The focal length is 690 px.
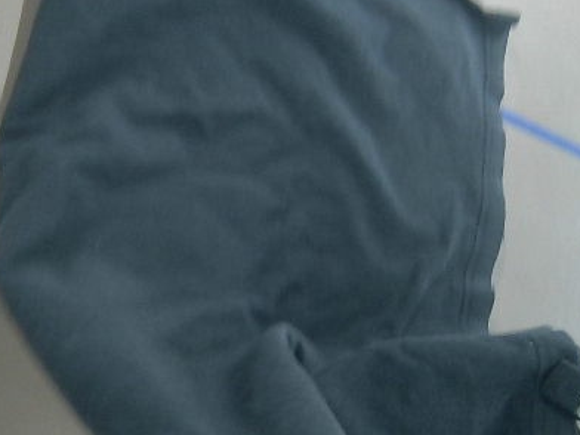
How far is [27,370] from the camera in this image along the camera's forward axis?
33.5 centimetres

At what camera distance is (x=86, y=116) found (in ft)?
1.25

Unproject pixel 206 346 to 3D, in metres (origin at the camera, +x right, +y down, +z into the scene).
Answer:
(-0.047, 0.072, 0.380)

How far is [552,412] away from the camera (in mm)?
456

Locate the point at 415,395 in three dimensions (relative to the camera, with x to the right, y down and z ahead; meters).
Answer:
(0.080, 0.115, 0.438)

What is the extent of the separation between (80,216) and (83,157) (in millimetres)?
33

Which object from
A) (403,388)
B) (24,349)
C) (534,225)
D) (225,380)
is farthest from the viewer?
(534,225)

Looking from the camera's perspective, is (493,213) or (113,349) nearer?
(113,349)

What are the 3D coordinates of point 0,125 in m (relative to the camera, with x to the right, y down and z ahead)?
(-0.150, -0.048, 0.356)

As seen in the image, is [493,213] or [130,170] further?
[493,213]

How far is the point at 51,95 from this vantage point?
0.37m

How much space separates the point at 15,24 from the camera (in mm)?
375

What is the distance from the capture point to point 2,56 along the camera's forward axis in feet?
1.20

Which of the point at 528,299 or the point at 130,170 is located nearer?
the point at 130,170

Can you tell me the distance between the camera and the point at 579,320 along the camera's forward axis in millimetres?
566

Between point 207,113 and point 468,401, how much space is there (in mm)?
250

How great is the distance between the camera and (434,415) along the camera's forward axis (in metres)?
0.44

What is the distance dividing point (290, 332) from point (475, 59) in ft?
0.94

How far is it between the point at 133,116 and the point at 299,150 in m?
0.11

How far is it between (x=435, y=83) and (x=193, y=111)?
0.662 feet

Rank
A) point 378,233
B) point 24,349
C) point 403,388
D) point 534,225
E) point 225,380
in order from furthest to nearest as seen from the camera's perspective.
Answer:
1. point 534,225
2. point 378,233
3. point 403,388
4. point 225,380
5. point 24,349

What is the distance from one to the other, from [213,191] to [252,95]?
0.237ft

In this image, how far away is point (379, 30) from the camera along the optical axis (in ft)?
1.67
